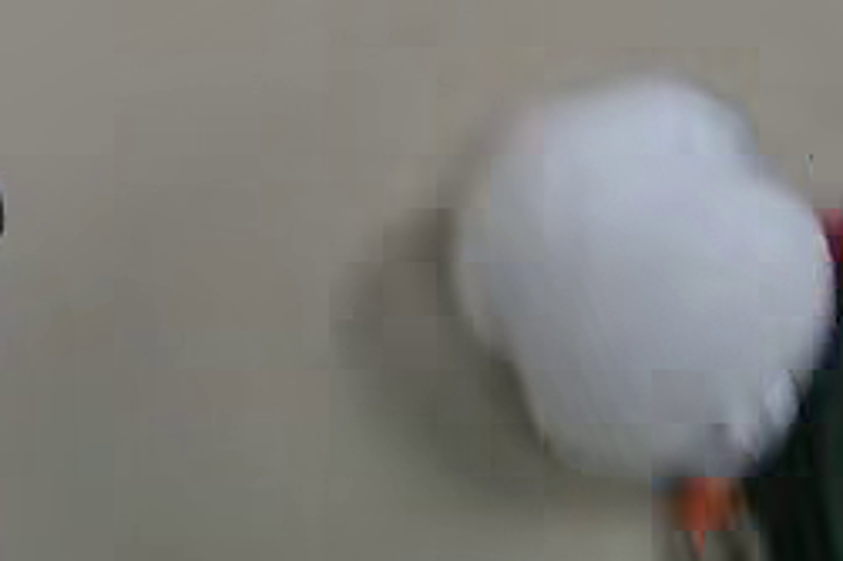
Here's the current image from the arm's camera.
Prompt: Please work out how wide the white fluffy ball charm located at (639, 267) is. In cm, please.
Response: 6

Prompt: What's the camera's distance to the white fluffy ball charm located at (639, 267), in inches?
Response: 9

